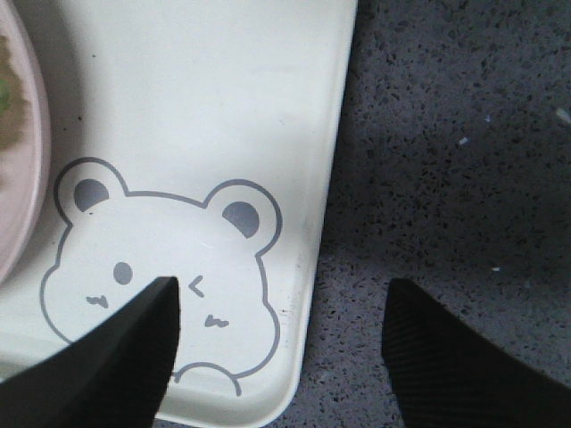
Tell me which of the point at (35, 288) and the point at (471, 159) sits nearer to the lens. The point at (471, 159)
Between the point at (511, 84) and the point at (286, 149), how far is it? Around 3.5 inches
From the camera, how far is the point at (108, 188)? Around 7.8 inches
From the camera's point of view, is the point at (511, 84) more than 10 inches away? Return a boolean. False
